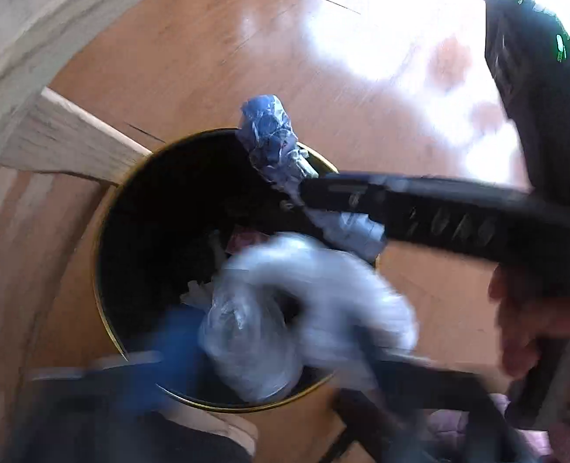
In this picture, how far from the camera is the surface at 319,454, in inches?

around 17.6 in

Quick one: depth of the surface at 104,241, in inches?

around 7.8 in

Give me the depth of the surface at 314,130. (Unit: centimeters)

around 60.1 cm

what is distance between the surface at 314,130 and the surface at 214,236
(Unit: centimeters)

around 36.1 cm

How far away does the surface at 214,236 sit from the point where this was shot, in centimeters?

around 40.9 cm

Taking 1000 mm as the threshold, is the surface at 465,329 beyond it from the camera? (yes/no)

no

